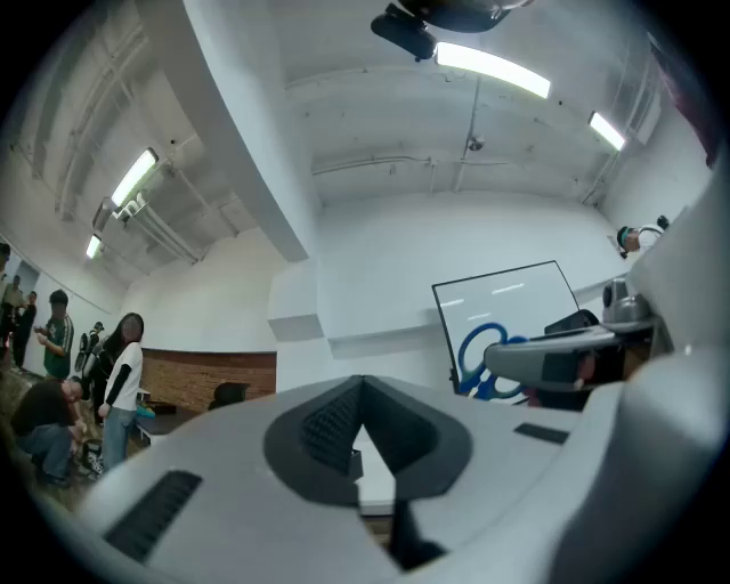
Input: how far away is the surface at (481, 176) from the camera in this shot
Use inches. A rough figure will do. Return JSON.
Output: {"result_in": 68}
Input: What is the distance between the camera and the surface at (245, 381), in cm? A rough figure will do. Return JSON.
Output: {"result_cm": 128}
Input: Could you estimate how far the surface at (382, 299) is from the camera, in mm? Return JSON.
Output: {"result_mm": 1328}
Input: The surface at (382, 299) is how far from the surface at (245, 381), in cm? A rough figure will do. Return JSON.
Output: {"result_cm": 145}
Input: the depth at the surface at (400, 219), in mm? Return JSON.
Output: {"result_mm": 1732}
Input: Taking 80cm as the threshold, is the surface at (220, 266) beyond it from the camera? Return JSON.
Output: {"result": true}
